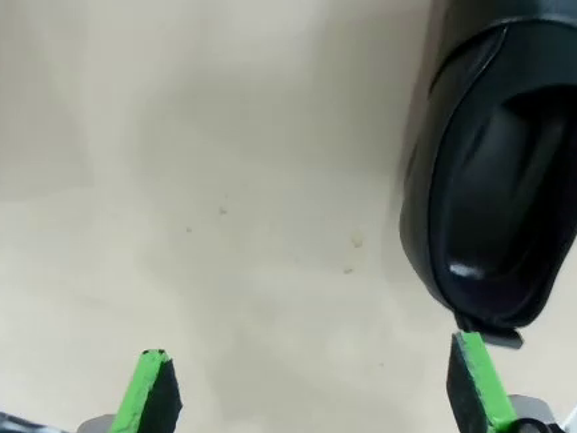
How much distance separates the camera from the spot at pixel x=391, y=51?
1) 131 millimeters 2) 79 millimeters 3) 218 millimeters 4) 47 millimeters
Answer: 3)
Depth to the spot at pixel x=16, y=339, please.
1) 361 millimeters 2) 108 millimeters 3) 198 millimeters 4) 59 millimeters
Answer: 1)
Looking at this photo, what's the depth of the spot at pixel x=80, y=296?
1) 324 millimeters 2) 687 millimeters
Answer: 1)
